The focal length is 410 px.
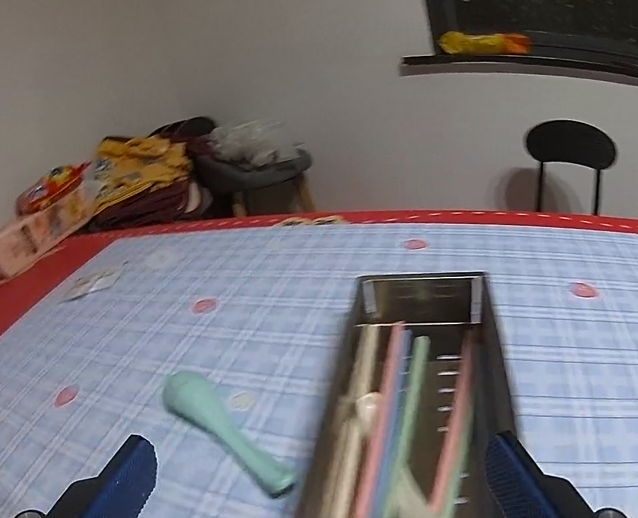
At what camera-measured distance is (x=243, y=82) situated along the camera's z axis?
4.008 ft

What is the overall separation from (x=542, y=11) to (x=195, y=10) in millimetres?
1084

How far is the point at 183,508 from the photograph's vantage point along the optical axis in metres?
0.190

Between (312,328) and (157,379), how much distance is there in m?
0.134

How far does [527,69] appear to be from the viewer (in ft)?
3.130

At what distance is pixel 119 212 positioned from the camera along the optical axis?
2.623ft

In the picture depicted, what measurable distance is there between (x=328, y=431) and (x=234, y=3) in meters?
1.324

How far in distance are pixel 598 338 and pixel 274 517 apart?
10.11 inches

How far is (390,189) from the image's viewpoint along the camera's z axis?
125.4 centimetres

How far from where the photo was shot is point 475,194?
1.178 metres

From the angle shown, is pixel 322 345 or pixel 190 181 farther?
pixel 190 181

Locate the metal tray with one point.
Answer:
(492, 381)

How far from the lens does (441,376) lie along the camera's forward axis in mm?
253

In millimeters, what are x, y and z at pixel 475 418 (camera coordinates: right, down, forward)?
(92, 90, 211)

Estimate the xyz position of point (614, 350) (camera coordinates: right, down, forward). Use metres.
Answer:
(0.216, 0.058, 0.236)

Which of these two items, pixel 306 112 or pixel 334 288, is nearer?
pixel 334 288

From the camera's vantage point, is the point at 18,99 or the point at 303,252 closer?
the point at 303,252

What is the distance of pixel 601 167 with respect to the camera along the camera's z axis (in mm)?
816
